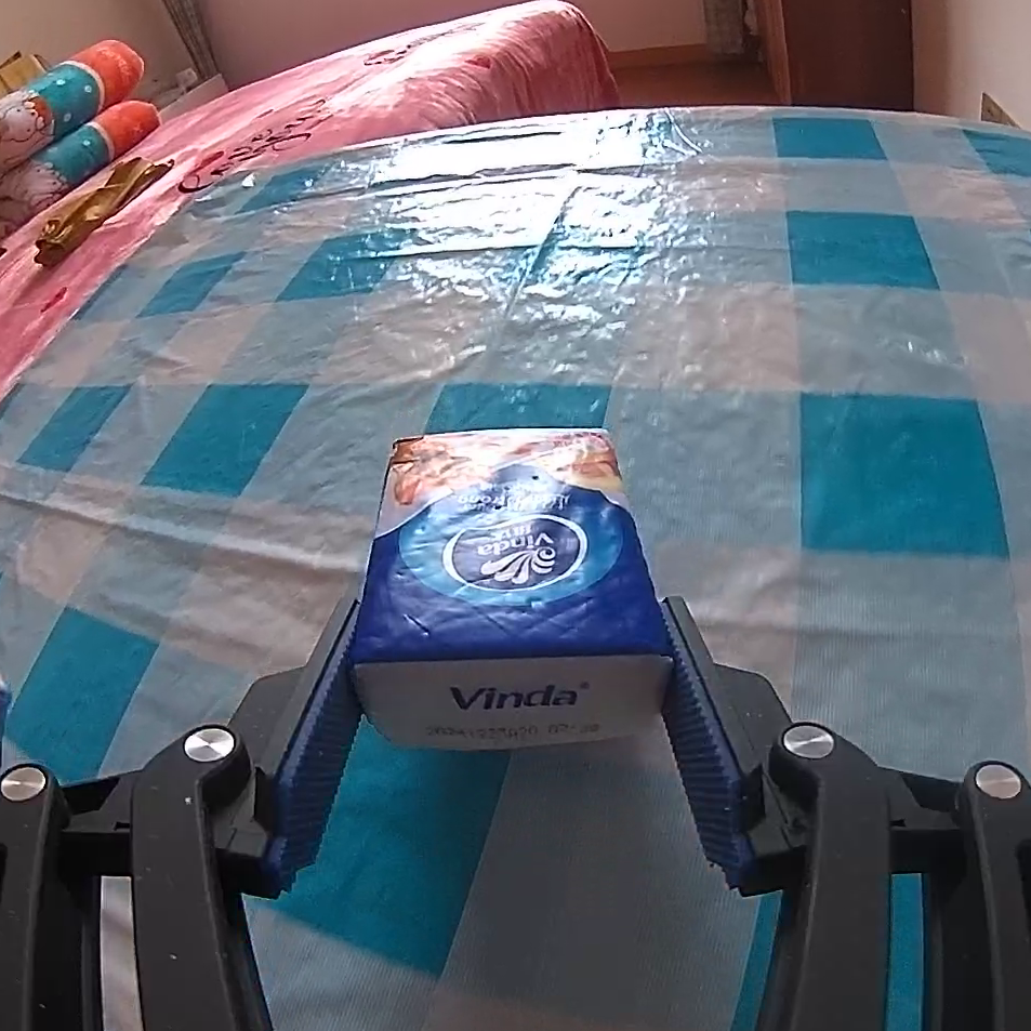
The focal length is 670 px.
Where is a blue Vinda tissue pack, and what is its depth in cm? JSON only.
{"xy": [511, 622], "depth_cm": 10.6}
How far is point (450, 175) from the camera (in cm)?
34.8
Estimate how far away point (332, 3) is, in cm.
229.4
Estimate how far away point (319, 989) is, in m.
0.10
